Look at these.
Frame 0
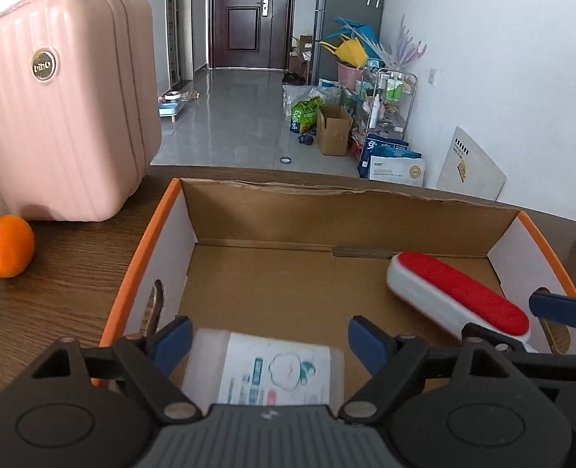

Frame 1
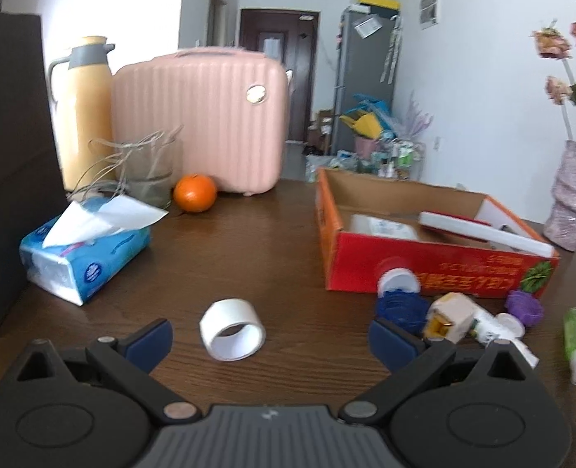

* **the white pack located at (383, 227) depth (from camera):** 37 centimetres
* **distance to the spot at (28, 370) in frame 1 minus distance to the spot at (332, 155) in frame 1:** -315 centimetres
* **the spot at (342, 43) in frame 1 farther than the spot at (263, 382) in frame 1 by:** 239 centimetres
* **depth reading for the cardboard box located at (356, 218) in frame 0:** 26 centimetres
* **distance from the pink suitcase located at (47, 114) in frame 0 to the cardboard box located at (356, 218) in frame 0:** 28 centimetres
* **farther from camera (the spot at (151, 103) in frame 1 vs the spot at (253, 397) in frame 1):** the spot at (151, 103) in frame 1
